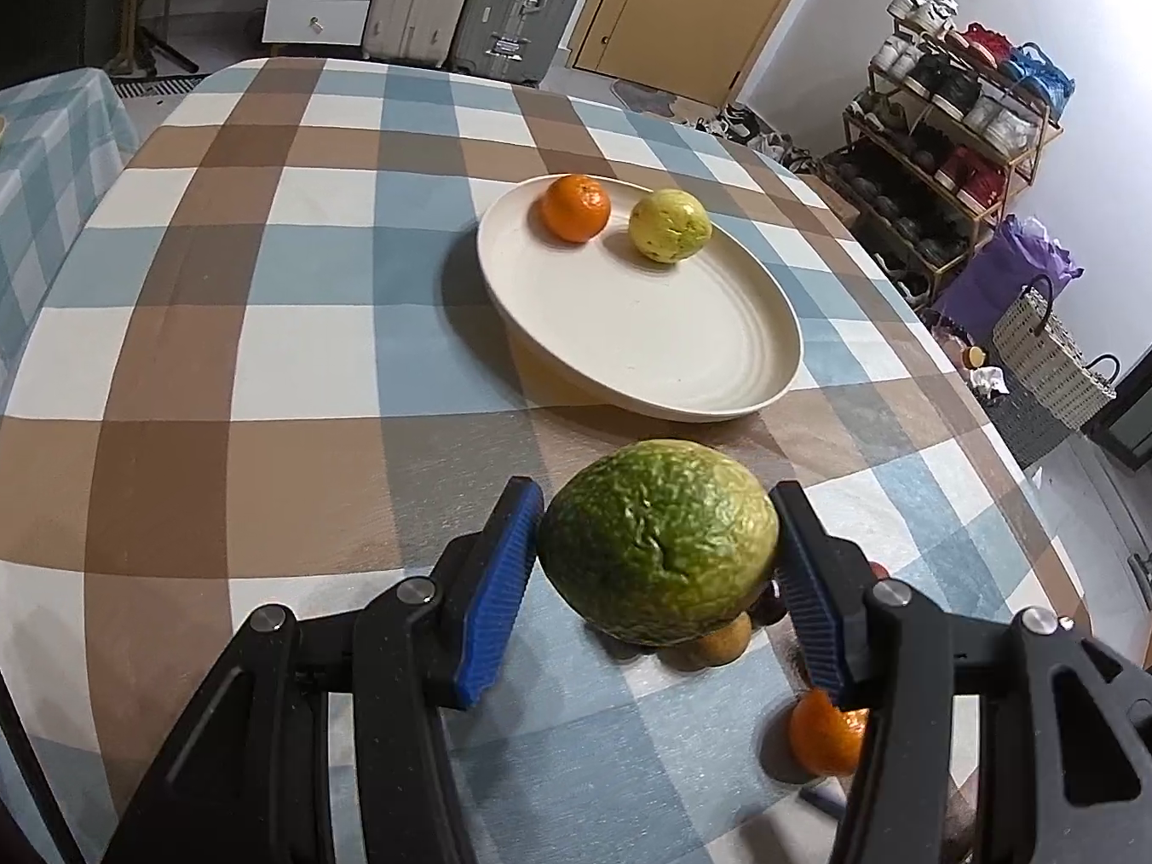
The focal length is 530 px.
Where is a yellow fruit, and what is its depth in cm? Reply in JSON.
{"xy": [670, 227], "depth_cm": 37.5}
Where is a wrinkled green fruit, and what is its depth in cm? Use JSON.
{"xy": [659, 553], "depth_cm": 9.4}
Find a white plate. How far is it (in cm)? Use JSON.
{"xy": [668, 348], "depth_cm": 34.6}
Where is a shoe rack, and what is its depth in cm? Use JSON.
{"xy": [949, 161], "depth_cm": 162.7}
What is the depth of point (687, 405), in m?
0.314
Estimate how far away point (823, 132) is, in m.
2.473
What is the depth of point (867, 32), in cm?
218.8
